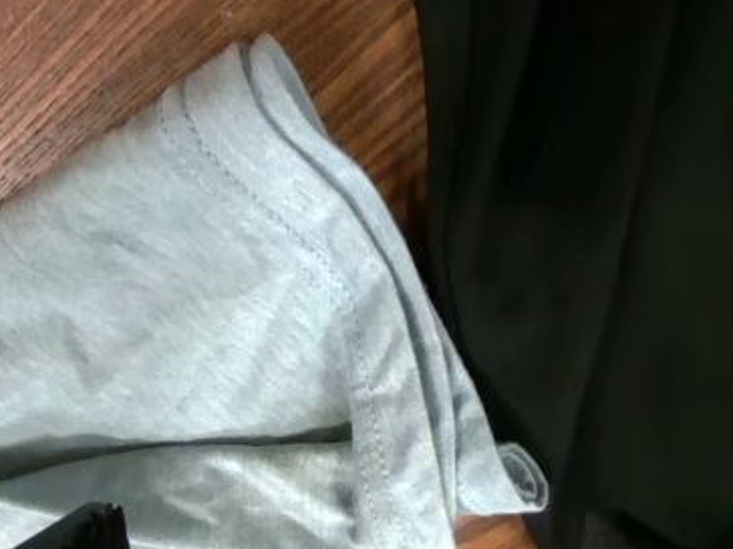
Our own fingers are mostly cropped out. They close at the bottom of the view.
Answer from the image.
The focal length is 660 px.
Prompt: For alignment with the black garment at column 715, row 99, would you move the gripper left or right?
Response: Right

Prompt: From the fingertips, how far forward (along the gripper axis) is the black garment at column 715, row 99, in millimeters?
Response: Approx. 84 mm

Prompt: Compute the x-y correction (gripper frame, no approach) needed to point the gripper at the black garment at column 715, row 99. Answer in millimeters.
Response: Right: 83 mm and up: 51 mm

